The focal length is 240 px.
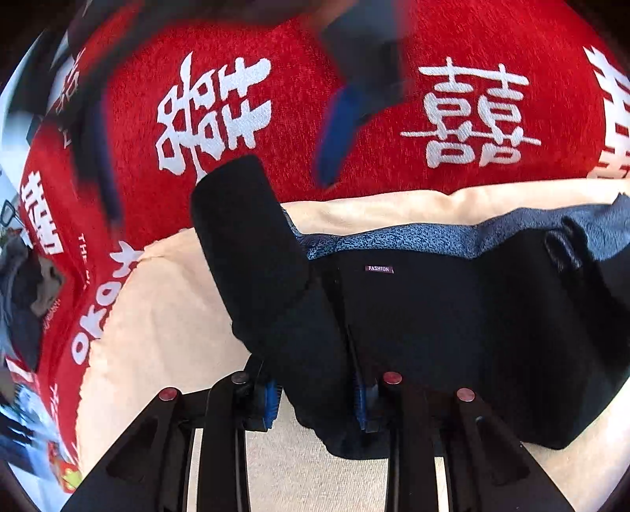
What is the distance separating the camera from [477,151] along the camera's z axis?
22.5 centimetres

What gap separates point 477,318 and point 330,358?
0.123m

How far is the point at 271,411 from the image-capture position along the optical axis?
0.077 m

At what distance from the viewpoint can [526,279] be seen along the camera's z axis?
0.458 feet

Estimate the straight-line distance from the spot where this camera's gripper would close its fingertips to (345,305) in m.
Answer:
0.042

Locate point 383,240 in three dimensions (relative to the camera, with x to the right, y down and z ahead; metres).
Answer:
(0.055, -0.024, 0.195)

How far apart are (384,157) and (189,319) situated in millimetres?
291

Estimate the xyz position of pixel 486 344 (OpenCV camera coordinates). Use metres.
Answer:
(0.114, 0.052, 0.130)

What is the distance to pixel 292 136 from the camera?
25.0 centimetres

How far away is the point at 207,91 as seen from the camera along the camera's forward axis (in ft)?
0.737

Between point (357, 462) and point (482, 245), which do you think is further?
point (482, 245)

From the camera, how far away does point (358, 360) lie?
0.087 m

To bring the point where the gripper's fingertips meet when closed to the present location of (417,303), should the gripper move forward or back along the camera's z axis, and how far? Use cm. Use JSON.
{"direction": "forward", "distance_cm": 2.9}

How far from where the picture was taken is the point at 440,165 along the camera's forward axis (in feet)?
0.842

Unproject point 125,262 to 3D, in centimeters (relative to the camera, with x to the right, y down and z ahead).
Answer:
(-43.9, -1.4, 43.1)

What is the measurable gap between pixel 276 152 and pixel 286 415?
0.891 ft

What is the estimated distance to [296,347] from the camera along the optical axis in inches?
3.24

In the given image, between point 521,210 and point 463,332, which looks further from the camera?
point 521,210

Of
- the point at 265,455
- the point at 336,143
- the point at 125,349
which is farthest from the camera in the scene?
the point at 125,349

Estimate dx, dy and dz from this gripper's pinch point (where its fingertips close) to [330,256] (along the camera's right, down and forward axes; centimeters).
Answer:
(1.1, -4.4, 6.2)

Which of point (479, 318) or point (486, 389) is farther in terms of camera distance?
point (479, 318)

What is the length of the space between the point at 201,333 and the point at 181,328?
32 millimetres

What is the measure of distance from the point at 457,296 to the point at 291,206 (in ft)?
0.762

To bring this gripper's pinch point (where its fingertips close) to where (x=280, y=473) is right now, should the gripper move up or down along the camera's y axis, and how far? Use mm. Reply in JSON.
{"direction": "down", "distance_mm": 107}

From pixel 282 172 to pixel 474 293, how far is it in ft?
0.815

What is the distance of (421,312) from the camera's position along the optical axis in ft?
0.509

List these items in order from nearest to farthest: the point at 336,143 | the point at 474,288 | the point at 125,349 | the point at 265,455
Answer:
the point at 336,143 → the point at 265,455 → the point at 474,288 → the point at 125,349
